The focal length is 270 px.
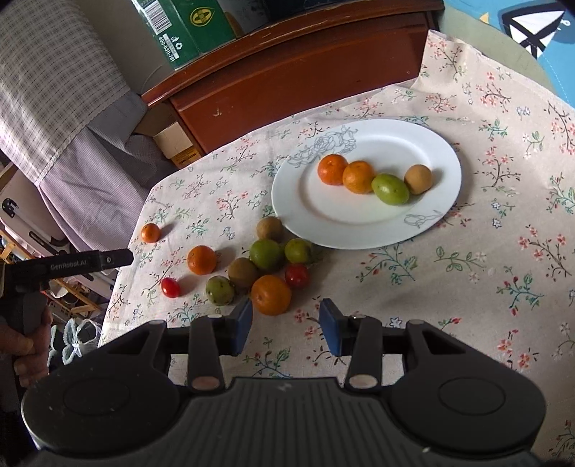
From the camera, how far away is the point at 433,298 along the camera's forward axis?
0.567ft

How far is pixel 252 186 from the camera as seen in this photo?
34.0cm

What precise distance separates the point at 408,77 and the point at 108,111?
63.4 centimetres

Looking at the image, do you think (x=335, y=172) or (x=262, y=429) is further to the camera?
(x=335, y=172)

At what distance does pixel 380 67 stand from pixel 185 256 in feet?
1.305

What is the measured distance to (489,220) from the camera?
0.602 ft

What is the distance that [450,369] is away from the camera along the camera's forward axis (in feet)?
0.179

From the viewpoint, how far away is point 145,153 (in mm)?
549

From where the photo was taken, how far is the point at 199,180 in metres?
0.421

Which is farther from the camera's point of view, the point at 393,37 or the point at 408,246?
the point at 393,37

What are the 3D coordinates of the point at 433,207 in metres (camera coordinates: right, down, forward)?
(0.129, -0.030, 0.206)

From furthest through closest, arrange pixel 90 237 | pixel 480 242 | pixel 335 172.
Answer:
1. pixel 90 237
2. pixel 335 172
3. pixel 480 242

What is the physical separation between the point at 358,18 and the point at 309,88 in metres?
0.140

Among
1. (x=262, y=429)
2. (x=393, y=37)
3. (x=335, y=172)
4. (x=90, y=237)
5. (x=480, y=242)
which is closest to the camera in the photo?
(x=262, y=429)

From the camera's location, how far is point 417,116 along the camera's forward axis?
0.295 meters

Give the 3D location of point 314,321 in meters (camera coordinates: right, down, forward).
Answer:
(0.023, 0.062, 0.202)

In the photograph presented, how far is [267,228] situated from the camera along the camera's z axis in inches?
9.96

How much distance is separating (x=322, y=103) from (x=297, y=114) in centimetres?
4.5

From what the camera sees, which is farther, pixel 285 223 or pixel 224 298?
pixel 285 223

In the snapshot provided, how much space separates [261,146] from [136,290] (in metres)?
0.277

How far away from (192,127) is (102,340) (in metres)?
0.363

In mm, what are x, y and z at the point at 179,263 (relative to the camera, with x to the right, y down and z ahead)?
(-130, 27, 312)

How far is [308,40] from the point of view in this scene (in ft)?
0.989
